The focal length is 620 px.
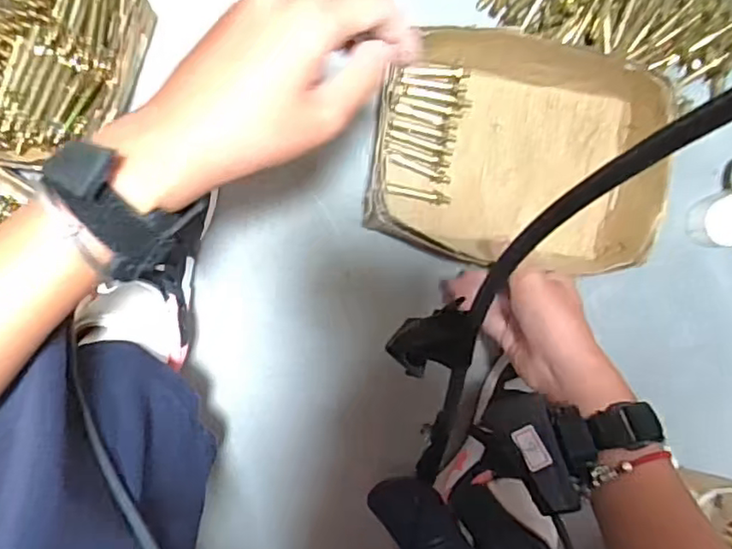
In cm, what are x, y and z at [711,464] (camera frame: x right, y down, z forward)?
(32.5, 18.1, 61.0)

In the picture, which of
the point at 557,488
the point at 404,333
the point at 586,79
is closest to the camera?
the point at 404,333

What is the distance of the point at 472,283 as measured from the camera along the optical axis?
0.518 metres

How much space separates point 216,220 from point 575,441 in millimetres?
324

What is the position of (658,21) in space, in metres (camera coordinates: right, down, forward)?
(0.238, -0.206, 0.538)

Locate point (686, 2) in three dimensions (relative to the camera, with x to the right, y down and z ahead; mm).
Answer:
(259, -221, 537)

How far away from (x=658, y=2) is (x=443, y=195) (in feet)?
0.756

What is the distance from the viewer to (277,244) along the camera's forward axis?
529mm

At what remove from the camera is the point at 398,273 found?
0.530m

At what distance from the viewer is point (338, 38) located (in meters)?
0.263

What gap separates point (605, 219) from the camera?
54.9cm

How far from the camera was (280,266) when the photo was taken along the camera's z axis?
1.741ft

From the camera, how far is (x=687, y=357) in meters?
0.608

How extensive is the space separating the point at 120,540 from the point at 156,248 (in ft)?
0.404

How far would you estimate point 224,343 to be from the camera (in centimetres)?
53.3

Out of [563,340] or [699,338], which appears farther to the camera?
[699,338]

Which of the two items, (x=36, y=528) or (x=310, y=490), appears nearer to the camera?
(x=36, y=528)

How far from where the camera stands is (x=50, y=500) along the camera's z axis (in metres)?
0.211

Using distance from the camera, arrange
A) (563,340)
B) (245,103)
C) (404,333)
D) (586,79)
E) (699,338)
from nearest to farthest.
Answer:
(404,333) → (245,103) → (563,340) → (586,79) → (699,338)

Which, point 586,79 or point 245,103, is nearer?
point 245,103

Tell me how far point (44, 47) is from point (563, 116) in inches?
16.61

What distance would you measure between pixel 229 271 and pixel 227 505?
0.209m

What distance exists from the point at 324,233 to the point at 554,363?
220 millimetres
